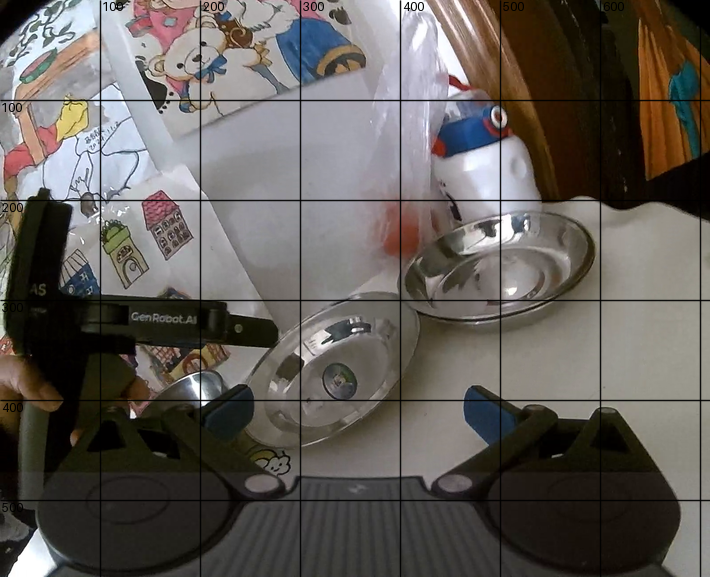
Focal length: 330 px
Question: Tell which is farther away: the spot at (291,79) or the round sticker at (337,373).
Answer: the spot at (291,79)

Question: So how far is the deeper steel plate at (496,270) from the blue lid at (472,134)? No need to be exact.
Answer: around 14 cm

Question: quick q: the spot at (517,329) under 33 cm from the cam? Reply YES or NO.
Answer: YES

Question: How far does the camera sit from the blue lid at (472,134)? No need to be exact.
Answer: around 28 cm

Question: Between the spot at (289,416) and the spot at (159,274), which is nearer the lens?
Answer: the spot at (289,416)

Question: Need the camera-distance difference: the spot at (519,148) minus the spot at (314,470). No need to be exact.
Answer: around 9 cm

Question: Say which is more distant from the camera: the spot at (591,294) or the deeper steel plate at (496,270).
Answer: the deeper steel plate at (496,270)

